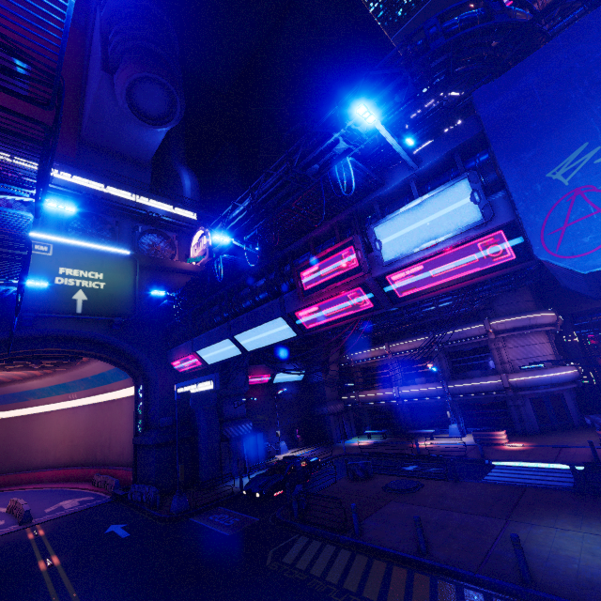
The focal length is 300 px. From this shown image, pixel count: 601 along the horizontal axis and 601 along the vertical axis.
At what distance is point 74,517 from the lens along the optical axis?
1983cm

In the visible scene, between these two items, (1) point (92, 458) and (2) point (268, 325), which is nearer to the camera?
(2) point (268, 325)

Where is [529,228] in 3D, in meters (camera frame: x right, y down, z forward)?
(5.90, -1.85, 7.75)

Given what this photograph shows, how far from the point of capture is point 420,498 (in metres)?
14.5

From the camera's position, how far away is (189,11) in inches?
1960

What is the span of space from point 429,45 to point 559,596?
2215cm

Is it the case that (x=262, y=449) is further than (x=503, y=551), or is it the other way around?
(x=262, y=449)

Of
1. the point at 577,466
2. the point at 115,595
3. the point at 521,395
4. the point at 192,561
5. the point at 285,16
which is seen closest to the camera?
the point at 115,595

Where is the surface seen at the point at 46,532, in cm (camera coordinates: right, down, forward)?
(-1502, 1374, 1777)

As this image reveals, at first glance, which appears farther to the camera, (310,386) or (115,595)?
(310,386)

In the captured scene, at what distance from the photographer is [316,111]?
233 feet

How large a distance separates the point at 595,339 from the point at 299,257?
65.4 metres

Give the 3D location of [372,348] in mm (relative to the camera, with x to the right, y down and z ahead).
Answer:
(8001, 5386, 33469)

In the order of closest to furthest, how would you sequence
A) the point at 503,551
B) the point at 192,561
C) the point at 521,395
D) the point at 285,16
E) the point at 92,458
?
the point at 503,551 → the point at 192,561 → the point at 521,395 → the point at 92,458 → the point at 285,16

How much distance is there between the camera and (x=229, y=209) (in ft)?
95.5

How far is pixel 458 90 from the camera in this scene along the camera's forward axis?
41625 mm

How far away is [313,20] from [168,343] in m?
61.8

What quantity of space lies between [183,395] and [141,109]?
26890 millimetres

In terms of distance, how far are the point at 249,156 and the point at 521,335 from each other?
1966 inches

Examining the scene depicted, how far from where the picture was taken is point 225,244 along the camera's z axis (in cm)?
3250

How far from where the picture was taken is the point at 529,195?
7824 millimetres

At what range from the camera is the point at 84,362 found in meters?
29.8

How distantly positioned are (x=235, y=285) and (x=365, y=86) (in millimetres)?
69903
